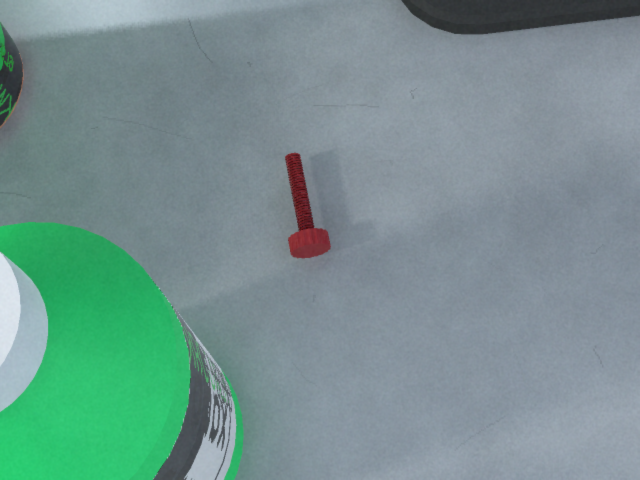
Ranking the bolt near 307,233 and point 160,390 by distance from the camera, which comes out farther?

bolt near 307,233

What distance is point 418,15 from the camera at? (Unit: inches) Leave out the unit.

12.2

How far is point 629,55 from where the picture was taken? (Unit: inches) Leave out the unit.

12.0

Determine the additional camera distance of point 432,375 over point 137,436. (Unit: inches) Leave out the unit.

3.8

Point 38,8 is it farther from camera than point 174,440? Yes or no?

Yes.

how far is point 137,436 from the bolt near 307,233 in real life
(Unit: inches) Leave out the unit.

4.4

